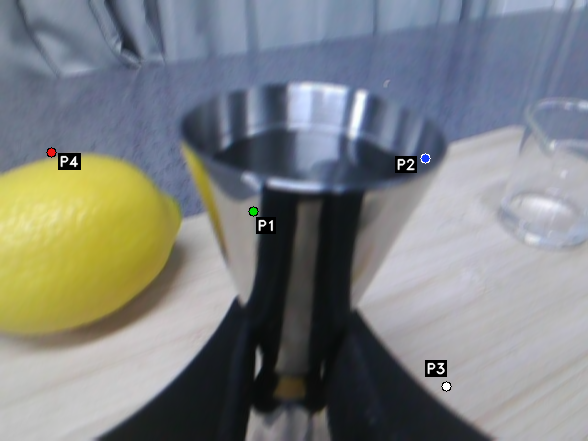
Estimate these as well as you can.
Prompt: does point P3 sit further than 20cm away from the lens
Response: No.

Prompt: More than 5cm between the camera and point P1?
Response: Yes.

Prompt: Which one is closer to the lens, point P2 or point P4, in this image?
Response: Point P2.

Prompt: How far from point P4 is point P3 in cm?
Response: ~31.5cm.

